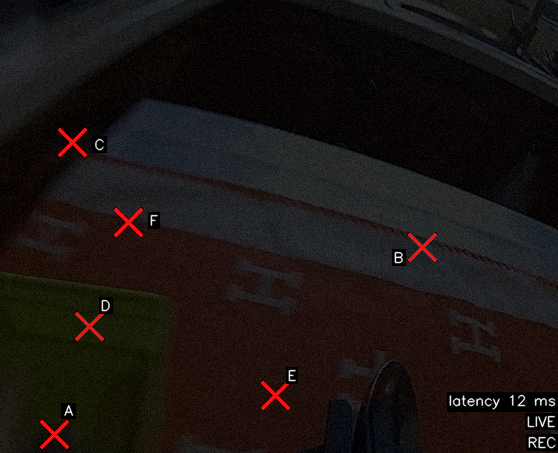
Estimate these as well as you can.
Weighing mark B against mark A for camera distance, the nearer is mark A.
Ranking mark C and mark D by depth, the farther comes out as mark C.
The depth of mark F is 350 mm.
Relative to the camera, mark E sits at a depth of 263 mm.
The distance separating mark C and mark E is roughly 374 mm.
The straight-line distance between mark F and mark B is 262 mm.
